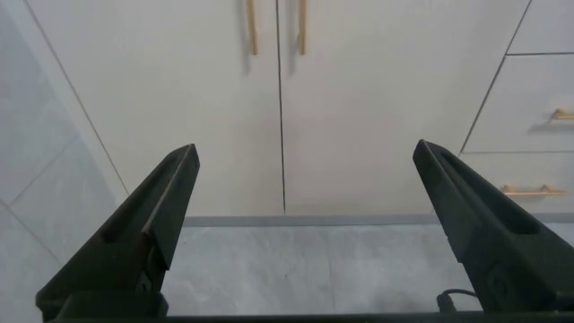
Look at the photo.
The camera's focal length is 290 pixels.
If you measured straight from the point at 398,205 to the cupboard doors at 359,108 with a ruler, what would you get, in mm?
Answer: 334
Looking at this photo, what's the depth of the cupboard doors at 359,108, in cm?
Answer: 59.3
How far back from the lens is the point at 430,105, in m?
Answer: 0.589
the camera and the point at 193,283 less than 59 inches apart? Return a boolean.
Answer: true
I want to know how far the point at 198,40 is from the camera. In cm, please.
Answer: 50.3
